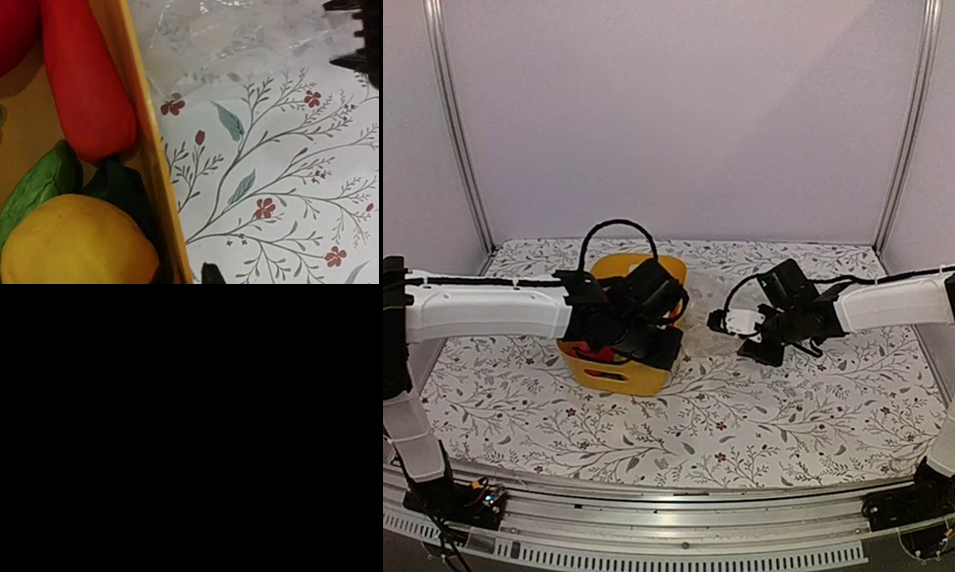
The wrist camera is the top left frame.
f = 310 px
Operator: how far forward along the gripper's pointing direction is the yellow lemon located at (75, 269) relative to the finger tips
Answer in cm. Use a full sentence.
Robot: In the gripper's forward direction, the gap from the tips to the yellow lemon located at (75, 269) measures 0.6 centimetres.
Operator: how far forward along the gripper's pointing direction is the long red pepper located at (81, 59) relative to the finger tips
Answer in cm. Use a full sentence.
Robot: In the gripper's forward direction, the gap from the tips to the long red pepper located at (81, 59) measures 9.9 centimetres.
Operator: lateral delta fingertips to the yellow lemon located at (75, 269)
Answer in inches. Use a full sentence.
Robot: Measured sideways from the fingers, the position of the yellow lemon located at (75, 269) is 1.7 inches left.
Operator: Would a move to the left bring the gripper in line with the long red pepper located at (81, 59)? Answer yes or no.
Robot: Yes
